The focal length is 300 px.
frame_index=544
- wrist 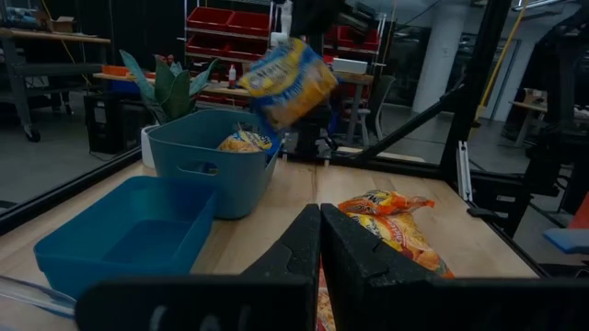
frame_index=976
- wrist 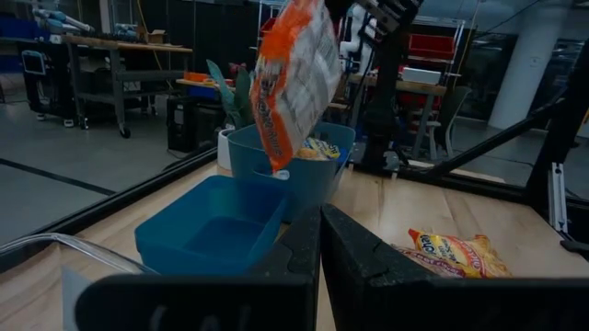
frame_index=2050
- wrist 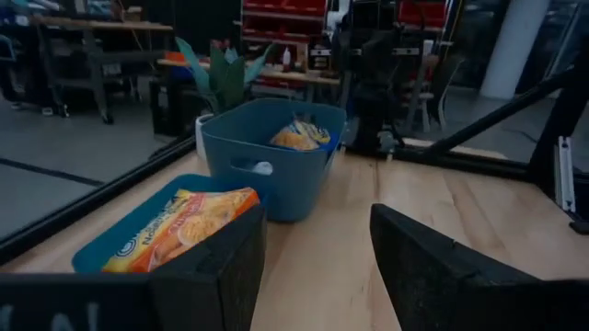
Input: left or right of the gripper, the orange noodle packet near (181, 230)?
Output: Left
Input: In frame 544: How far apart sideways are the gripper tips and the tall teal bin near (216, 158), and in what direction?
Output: 12.3 cm to the left
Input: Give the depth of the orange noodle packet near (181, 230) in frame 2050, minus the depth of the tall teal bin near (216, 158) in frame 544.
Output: -14.2 cm
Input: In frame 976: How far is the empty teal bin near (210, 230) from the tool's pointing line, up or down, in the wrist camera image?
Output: 18.2 cm down
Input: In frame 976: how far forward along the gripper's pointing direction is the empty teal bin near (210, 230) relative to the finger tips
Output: 28.2 cm
